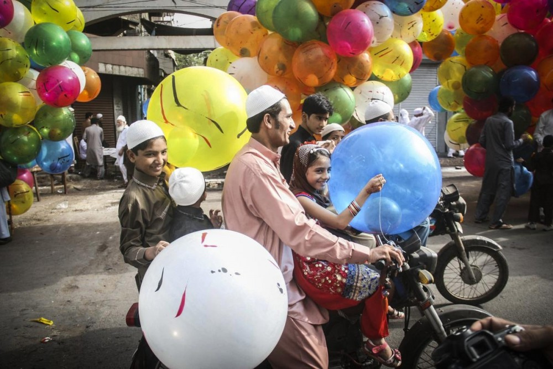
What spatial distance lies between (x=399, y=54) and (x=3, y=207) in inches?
229

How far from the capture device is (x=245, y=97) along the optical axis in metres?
3.01

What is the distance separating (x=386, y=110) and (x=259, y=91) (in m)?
2.42

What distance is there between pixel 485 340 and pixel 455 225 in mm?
2576

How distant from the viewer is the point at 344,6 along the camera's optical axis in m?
4.52

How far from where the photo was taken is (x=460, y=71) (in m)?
7.06

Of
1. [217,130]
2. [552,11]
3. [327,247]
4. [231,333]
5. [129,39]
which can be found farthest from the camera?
[129,39]

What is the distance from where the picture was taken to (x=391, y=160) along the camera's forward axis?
2.15 meters

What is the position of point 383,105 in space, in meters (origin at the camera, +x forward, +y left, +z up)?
(4.19, -1.06, 0.78)

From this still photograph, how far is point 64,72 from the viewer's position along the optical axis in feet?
19.1

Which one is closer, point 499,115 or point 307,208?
point 307,208

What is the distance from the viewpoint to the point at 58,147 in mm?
6543

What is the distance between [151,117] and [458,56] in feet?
20.1

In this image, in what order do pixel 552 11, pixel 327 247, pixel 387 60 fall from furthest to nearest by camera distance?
pixel 552 11, pixel 387 60, pixel 327 247

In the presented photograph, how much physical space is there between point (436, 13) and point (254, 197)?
5259mm

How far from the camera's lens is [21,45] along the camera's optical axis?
610cm

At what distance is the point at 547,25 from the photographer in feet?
21.1

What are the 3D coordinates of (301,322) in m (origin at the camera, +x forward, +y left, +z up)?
(1.97, -0.11, -0.64)

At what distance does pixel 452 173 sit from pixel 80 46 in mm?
10167

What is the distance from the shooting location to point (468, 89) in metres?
6.70

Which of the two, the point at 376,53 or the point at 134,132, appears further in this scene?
the point at 376,53

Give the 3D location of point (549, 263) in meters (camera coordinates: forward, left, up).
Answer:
(5.07, -3.26, -0.94)

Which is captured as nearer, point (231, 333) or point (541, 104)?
point (231, 333)
